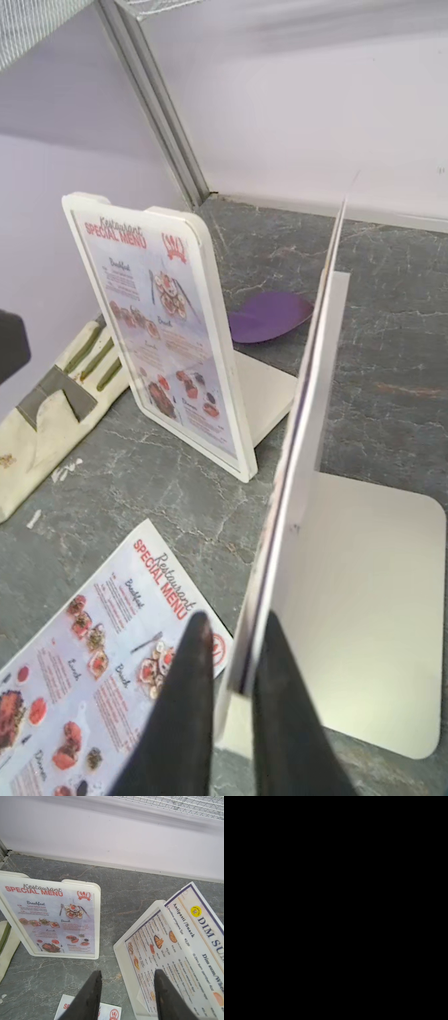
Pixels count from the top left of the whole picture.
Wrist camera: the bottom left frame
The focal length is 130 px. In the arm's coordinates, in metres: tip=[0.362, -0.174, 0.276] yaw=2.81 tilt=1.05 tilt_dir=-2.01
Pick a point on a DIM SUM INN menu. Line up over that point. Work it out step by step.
DIM SUM INN menu: at (216, 951)
Where the gripper would land: (105, 988)
Gap right in the picture ~ 0.108 m
Gap up in the picture ~ 0.028 m
Picture right, in the arm's axes = (cos(yaw), sin(yaw)) = (cos(2.81), sin(2.81)) = (-0.946, 0.326)
Picture up, in the arm's axes = (-sin(yaw), cos(yaw)) = (-0.326, -0.946)
Move = gap right * picture right + gap up * picture up = 0.108 * (-0.946, 0.326) + 0.028 * (-0.326, -0.946) = (-0.111, 0.009) m
Goal = tip + move = (0.362, -0.174) + (-0.111, 0.009) = (0.251, -0.165) m
Distance to move = sqrt((-0.111)**2 + 0.009**2) = 0.111 m
Lined up already (within 0.02 m)? 0.111 >= 0.02, so no
